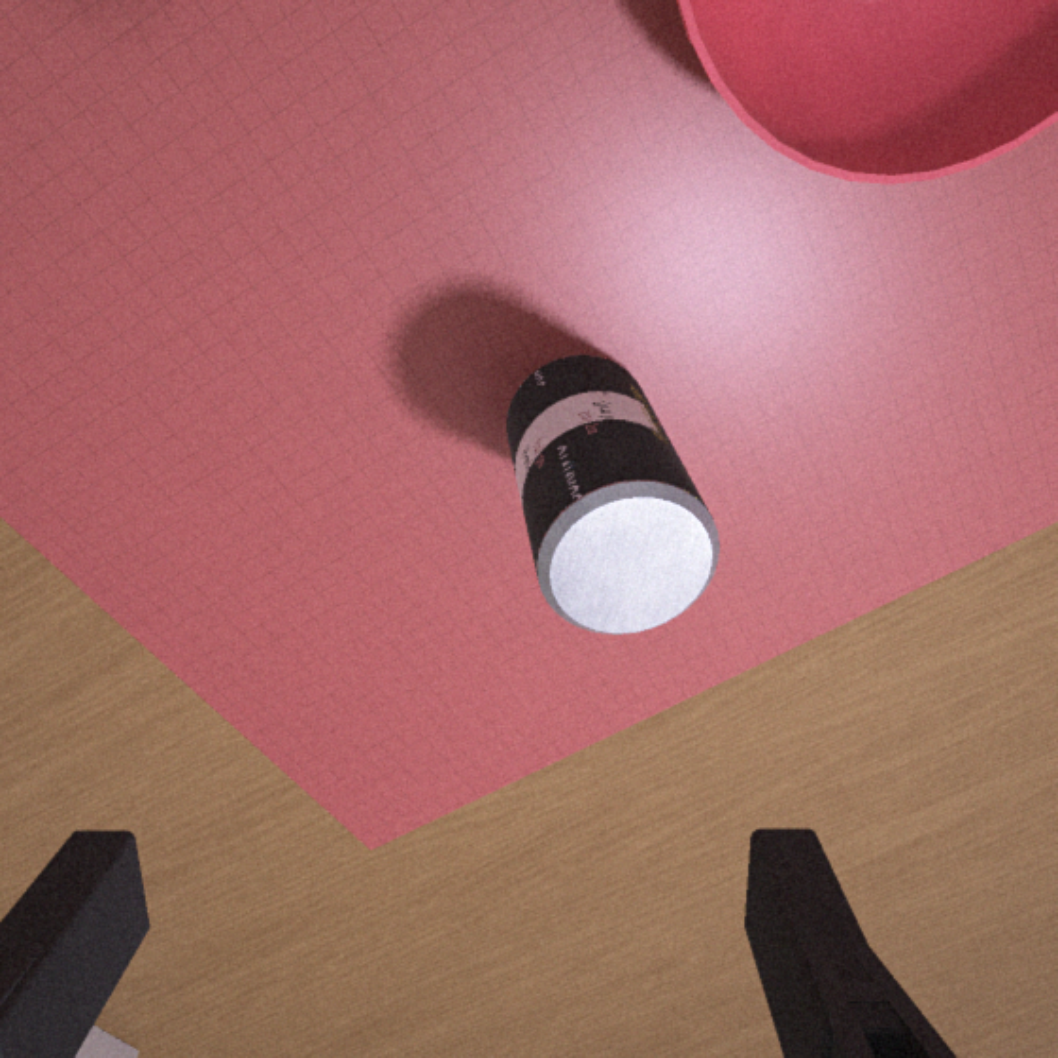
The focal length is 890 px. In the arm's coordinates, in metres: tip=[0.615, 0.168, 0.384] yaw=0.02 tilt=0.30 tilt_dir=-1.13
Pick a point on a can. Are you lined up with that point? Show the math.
Can: at (607, 499)
Going straight down, the gripper lands at: (418, 272)
Offset right in the image ≈ 0.058 m
Offset up in the image ≈ -0.043 m
Image right, in the arm's axes = (cos(yaw), sin(yaw)) = (cos(0.02), sin(0.02)) = (1.000, 0.020)
Image up, in the arm's axes = (-sin(yaw), cos(yaw)) = (-0.020, 1.000)
Move = offset right × image right + offset up × image up = 0.058 × (1.000, 0.020) + (-0.043) × (-0.020, 1.000) = (0.059, -0.042) m
Goal = tip + move = (0.615, 0.168) + (0.059, -0.042) = (0.674, 0.126) m
Length of the move = √(0.059² + (-0.042)²) = 0.072 m
Lined up (within 0.02 m)? 0.072 ≥ 0.02, so no
